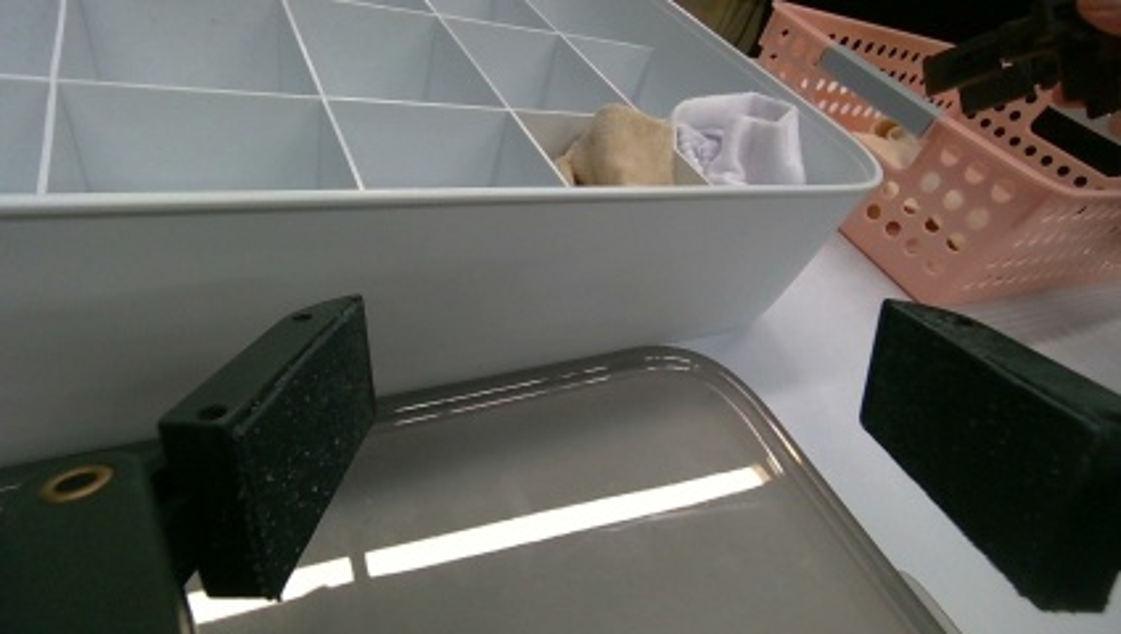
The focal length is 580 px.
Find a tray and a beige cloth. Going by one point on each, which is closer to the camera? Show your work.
Tray: at (273, 154), depth ≈ 17.2 cm
Beige cloth: at (619, 154), depth ≈ 20.2 cm
Depths: 17.2 < 20.2
Closer to the camera: tray
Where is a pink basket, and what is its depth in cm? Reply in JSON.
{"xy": [987, 223], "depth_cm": 27.4}
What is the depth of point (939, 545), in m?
0.194
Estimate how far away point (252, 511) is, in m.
0.063
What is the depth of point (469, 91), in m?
0.225
